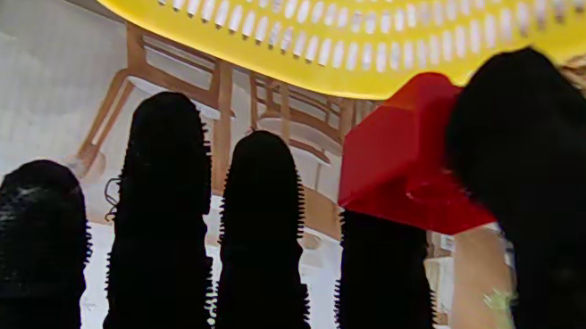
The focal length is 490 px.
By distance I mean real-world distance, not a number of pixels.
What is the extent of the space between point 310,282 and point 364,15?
0.493m

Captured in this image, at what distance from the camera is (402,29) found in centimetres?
22.7

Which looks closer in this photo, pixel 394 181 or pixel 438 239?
pixel 394 181

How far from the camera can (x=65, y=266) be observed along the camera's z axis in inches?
3.70

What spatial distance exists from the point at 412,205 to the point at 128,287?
59 mm

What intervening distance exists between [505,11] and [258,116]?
0.497 metres

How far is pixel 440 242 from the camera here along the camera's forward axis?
0.977 m

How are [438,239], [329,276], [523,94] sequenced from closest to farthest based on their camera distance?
[523,94], [329,276], [438,239]

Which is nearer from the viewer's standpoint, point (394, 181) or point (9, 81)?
point (394, 181)

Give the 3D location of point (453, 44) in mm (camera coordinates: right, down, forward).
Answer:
(66, -50, 210)

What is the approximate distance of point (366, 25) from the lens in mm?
233

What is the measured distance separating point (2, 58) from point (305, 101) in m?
0.404

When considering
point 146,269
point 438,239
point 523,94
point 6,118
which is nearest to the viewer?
point 523,94

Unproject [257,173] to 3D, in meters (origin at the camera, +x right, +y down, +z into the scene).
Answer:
(-0.008, 0.002, 0.112)

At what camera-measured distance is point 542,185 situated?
2.53 inches

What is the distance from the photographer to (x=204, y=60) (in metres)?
0.639

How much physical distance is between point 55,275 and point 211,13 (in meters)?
0.149

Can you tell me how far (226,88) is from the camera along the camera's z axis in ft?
2.135

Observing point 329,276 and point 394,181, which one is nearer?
point 394,181

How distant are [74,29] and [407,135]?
1.810 ft

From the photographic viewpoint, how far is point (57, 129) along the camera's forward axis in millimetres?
511

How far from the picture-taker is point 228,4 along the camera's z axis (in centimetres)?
21.5

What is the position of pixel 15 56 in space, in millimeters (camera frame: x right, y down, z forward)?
(-298, -116, 500)
